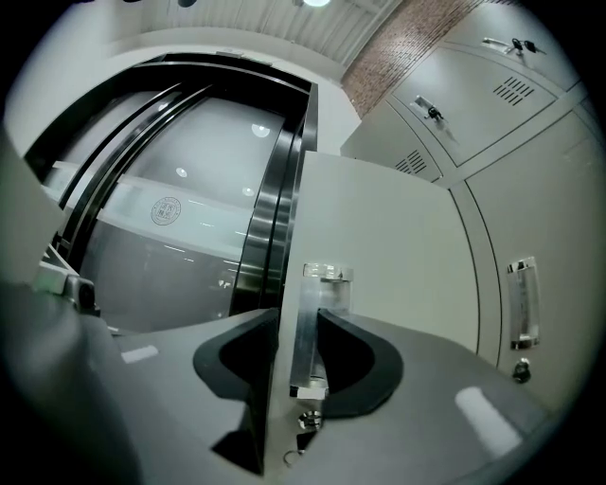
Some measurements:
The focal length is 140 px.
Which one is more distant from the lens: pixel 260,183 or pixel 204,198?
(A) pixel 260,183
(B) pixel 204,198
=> A
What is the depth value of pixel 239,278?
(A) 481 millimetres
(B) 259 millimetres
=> A
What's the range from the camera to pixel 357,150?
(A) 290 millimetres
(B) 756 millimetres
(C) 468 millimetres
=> C
